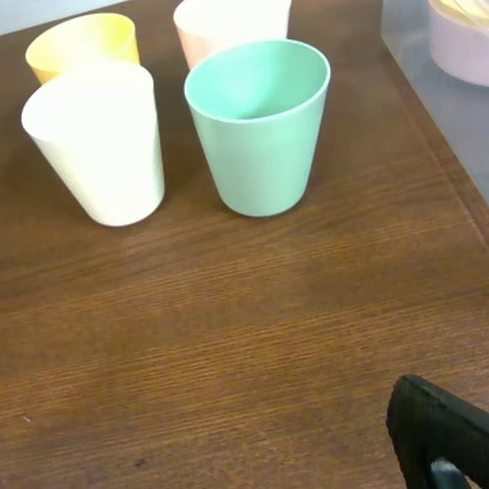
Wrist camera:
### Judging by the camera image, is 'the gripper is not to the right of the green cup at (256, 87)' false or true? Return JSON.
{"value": "true"}

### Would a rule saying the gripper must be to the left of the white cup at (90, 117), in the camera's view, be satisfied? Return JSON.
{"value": "no"}

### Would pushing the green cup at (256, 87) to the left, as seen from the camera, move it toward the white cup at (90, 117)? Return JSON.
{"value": "yes"}

